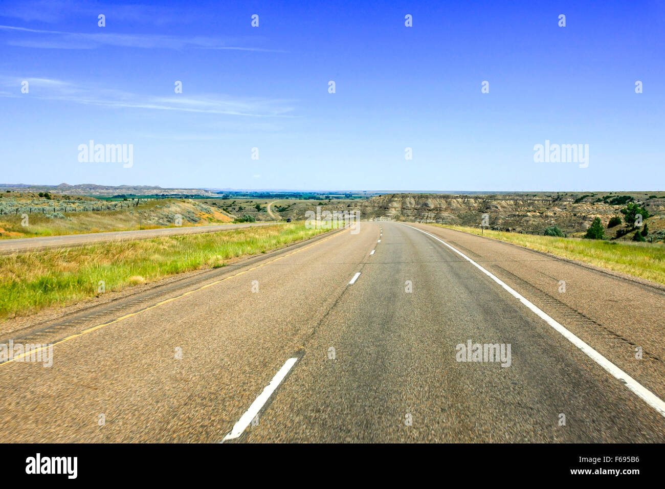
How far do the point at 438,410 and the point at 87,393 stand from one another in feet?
12.1

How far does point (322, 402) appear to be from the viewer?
13.2 feet

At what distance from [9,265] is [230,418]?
1348cm

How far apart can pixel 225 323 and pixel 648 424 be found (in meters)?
5.88

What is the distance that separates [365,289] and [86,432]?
7.27 metres

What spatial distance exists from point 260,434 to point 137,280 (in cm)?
1008

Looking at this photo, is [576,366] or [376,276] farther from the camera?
[376,276]

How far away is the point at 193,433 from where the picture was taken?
353 centimetres

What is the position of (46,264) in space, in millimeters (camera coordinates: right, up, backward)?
(-9902, -681, -14289)

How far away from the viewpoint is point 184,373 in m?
4.91

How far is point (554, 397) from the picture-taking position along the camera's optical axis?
4.11m

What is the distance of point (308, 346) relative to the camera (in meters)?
5.83

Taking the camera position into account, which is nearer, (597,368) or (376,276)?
(597,368)

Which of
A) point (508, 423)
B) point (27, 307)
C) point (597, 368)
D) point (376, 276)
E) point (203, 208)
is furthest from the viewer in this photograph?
point (203, 208)

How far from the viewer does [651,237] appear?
45.4 meters

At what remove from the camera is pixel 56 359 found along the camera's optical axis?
5.54 metres

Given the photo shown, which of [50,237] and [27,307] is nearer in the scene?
[27,307]

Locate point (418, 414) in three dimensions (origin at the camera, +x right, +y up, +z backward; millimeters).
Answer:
(784, -1551, -3777)

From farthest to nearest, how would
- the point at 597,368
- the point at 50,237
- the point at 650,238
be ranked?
1. the point at 650,238
2. the point at 50,237
3. the point at 597,368

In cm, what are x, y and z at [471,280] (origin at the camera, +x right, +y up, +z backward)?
(381, -97, -1132)

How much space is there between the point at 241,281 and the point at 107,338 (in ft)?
18.2

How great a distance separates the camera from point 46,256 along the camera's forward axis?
50.5 feet
